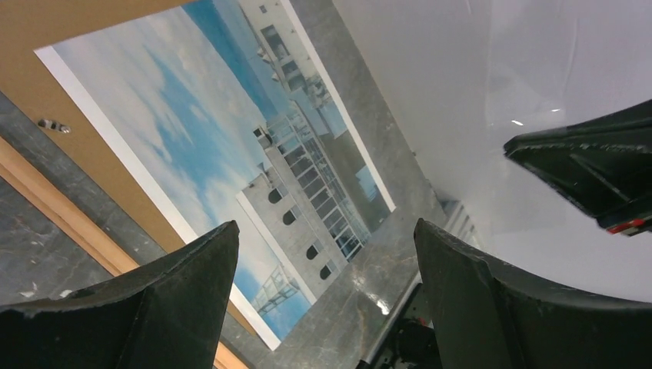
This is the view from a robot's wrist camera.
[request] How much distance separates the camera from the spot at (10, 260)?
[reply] 27.3 centimeters
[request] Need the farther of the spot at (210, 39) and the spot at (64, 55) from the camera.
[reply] the spot at (210, 39)
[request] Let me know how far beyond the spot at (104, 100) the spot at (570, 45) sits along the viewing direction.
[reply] 10.2 centimeters
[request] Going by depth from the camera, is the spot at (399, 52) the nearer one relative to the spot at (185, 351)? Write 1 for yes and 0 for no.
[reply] 0
